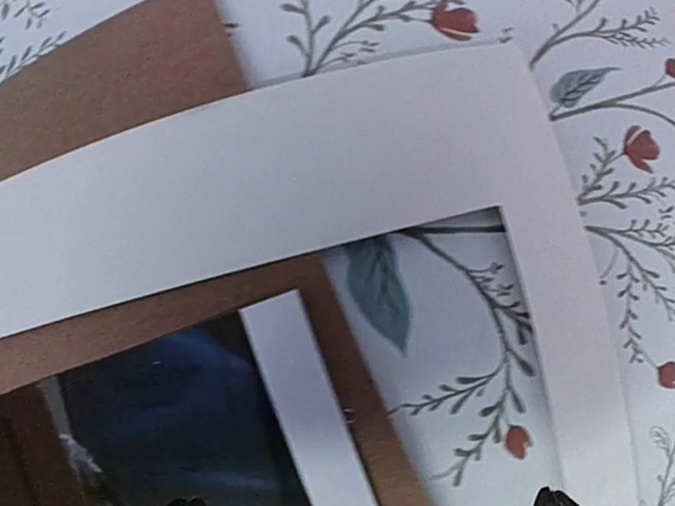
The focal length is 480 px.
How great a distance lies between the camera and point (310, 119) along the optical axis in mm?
137

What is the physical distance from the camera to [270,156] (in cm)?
13.5

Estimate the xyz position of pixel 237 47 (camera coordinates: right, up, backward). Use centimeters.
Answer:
(-3.2, 6.5, -14.2)

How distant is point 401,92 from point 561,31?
64 millimetres

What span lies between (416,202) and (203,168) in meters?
0.062

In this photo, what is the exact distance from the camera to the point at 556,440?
123 mm

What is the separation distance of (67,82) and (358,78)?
97 mm

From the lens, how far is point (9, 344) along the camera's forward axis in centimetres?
12.6

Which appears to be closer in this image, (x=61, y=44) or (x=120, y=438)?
(x=120, y=438)

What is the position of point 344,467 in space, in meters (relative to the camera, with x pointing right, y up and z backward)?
(0.002, -0.058, -0.121)

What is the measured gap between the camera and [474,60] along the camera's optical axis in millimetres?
140

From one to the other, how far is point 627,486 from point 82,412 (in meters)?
0.169

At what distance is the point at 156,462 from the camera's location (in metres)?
0.121

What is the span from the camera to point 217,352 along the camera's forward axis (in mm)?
125

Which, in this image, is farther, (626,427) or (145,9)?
(145,9)

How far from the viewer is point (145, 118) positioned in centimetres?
13.6

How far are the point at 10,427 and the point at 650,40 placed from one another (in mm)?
258

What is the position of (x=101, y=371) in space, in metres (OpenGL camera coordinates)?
(-0.068, -0.033, -0.125)

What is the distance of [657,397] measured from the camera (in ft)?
0.406

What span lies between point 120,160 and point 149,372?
63 millimetres
